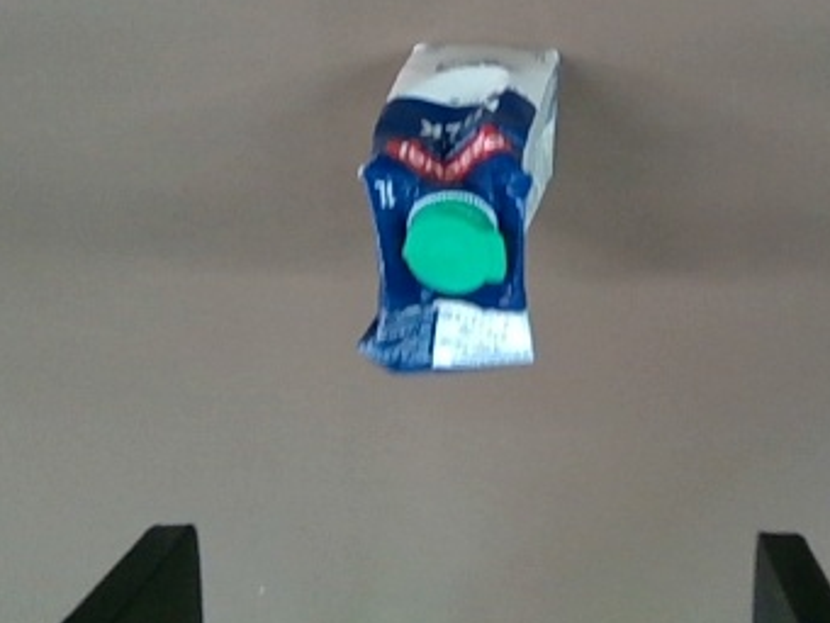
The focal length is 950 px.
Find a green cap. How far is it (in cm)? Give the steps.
Pixel: (453, 251)
Edge pixels: (453, 193), (453, 295)
Span in pixels = 295 − 193 = 102 px
True span ≈ 3.5 cm
Distance = focal length × true span ÷ span in pixels = 950 × 3.5 ÷ 102 = 32.6 cm
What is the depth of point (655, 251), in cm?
52.8
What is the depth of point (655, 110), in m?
0.496
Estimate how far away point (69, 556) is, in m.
0.628
